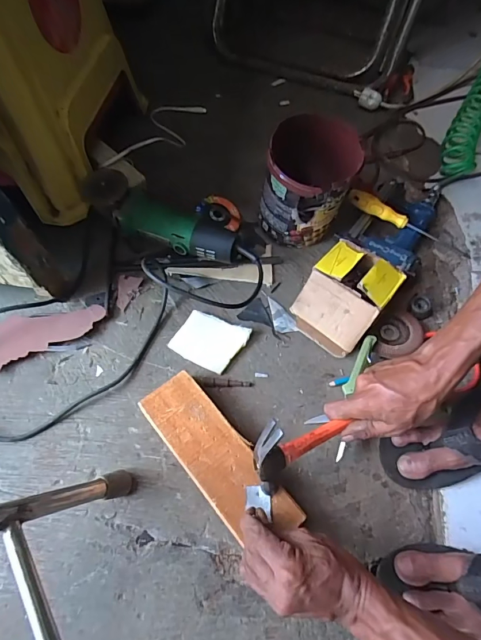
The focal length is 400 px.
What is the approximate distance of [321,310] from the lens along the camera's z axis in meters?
0.60

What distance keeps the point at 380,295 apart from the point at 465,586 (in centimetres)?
35.2

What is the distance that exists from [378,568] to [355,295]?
0.34m

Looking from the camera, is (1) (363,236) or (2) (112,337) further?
(1) (363,236)

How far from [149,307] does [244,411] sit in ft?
0.72

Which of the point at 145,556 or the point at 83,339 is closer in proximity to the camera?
the point at 145,556

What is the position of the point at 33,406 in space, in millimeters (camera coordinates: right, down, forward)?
(-283, 119, 545)

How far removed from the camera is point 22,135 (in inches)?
21.87

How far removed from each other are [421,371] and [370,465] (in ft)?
0.55

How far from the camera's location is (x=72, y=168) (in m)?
0.62

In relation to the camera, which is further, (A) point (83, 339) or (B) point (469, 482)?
(A) point (83, 339)

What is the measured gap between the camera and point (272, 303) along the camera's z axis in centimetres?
63.1

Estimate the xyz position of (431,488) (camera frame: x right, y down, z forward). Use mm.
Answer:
(241, 213, 502)

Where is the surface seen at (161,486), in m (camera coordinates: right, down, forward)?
(-0.100, 0.211, 0.501)

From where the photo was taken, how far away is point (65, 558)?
1.515 feet

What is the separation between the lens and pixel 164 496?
496mm

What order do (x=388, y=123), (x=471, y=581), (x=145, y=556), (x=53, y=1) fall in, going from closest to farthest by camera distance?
1. (x=471, y=581)
2. (x=145, y=556)
3. (x=53, y=1)
4. (x=388, y=123)

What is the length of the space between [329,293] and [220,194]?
272 millimetres

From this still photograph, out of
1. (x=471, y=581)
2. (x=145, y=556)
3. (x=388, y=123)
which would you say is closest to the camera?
(x=471, y=581)

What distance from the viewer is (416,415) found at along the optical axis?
0.42 meters

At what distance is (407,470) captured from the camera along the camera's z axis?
49.5cm

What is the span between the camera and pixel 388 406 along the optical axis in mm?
427

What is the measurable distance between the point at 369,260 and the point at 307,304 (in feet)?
0.40
